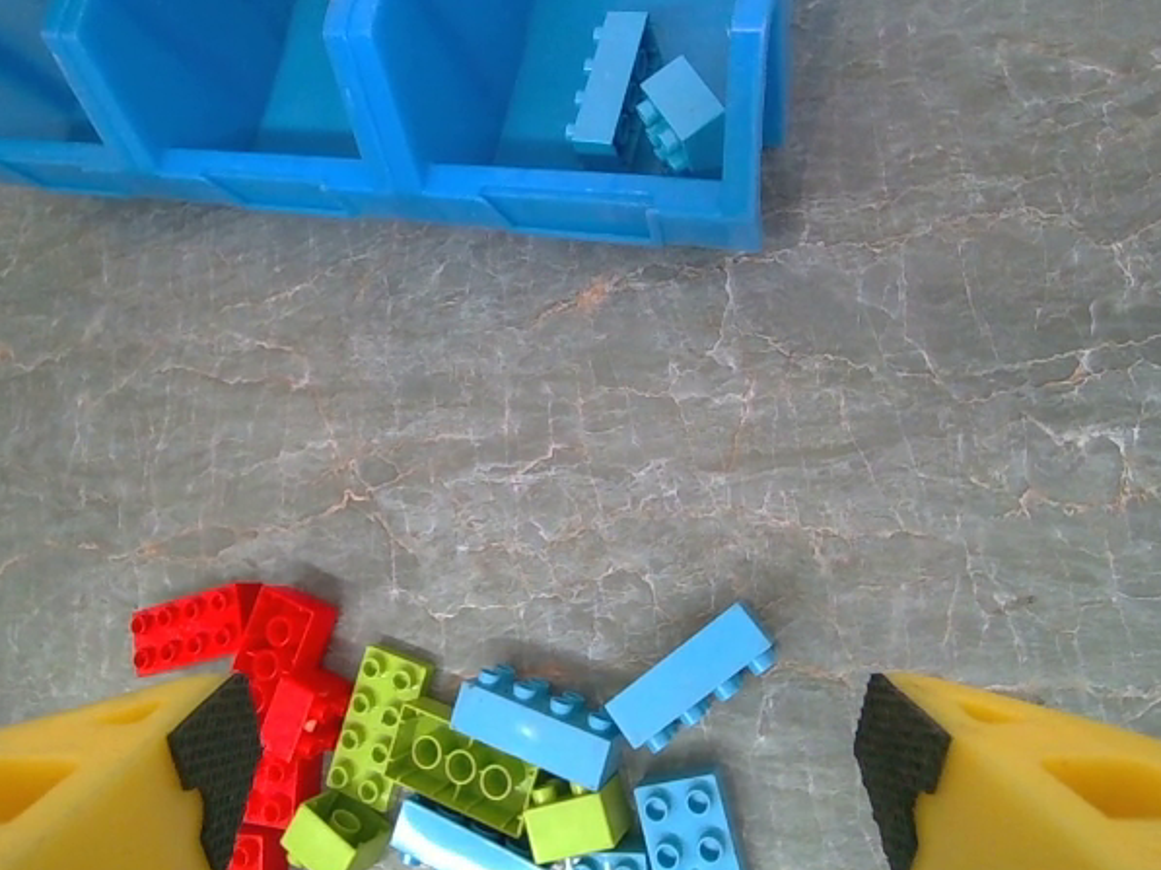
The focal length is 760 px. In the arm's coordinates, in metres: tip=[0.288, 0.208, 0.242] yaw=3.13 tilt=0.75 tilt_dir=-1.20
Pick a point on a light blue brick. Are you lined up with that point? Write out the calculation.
Light blue brick: at (693, 845)
Spot straight below the gripper: (734, 636)
Gap right in the picture ≈ -0.020 m
Gap up in the picture ≈ -0.075 m
Picture right, in the arm's axes = (cos(yaw), sin(yaw)) = (cos(3.13), sin(3.13)) = (-1.000, 0.012)
Picture up, in the arm's axes = (-sin(yaw), cos(yaw)) = (-0.012, -1.000)
Move = gap right × picture right + gap up × picture up = -0.020 × (-1.000, 0.012) + (-0.075) × (-0.012, -1.000) = (0.021, 0.075) m
Target = tip + move = (0.288, 0.208) + (0.021, 0.075) = (0.309, 0.283) m
Length of the move = √(0.021² + 0.075²) = 0.078 m
Lined up (within 0.02 m)? 0.078 ≥ 0.02, so no
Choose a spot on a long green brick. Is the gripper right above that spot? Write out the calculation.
Long green brick: at (395, 680)
Spot straight below the gripper: (734, 636)
Gap right in the picture ≈ -0.149 m
Gap up in the picture ≈ -0.022 m
Picture right, in the arm's axes = (cos(yaw), sin(yaw)) = (cos(3.13), sin(3.13)) = (-1.000, 0.012)
Picture up, in the arm's axes = (-sin(yaw), cos(yaw)) = (-0.012, -1.000)
Move = gap right × picture right + gap up × picture up = -0.149 × (-1.000, 0.012) + (-0.022) × (-0.012, -1.000) = (0.149, 0.020) m
Target = tip + move = (0.288, 0.208) + (0.149, 0.020) = (0.437, 0.228) m
Length of the move = √(0.149² + 0.020²) = 0.150 m
Lined up (within 0.02 m)? 0.150 ≥ 0.02, so no
